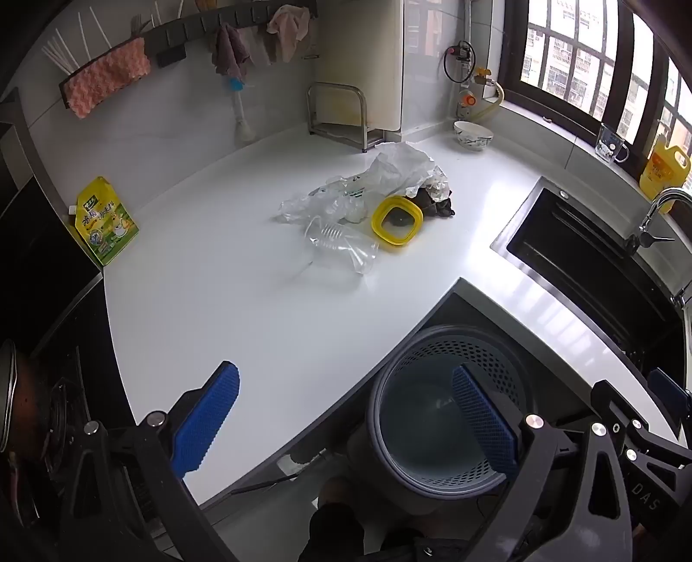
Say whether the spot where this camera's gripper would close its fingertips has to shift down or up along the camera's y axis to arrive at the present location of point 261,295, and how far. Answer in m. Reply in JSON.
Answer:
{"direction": "up", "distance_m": 0.026}

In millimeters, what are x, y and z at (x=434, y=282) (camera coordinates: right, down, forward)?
(122, -10, 352)

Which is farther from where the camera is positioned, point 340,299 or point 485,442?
point 340,299

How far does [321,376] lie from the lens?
28.4 centimetres

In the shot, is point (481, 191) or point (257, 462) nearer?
point (257, 462)

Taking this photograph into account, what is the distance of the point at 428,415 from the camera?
500mm

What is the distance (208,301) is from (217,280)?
39 millimetres

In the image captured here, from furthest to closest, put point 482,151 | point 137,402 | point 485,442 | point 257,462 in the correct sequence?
point 482,151 → point 137,402 → point 257,462 → point 485,442

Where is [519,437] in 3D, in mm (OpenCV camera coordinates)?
(54, 47, 60)

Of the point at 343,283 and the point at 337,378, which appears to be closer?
the point at 337,378

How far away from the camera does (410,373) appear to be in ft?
1.573

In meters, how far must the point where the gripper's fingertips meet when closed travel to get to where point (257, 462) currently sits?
0.200

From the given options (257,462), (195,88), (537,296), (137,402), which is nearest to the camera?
(257,462)

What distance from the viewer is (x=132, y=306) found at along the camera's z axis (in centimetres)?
34.5

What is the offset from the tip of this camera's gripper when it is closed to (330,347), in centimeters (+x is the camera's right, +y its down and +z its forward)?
(-1.8, 3.3, 17.3)

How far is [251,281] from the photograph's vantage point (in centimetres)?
36.4

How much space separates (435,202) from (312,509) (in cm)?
107.5

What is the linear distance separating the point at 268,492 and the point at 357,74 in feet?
4.459

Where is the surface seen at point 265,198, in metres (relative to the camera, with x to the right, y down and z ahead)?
(-0.159, -0.180, 0.484)

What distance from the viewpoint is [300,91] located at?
56.1 centimetres

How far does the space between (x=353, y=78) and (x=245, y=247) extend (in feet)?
1.477

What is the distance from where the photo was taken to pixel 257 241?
1.349ft

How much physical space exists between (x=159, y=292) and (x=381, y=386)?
1.236 feet

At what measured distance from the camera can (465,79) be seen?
0.518 m

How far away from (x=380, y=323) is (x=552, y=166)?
725 mm

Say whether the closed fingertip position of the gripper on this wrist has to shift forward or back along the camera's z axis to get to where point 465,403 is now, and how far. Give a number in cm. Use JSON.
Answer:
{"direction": "back", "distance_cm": 3.5}

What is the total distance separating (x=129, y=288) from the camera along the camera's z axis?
1.204ft
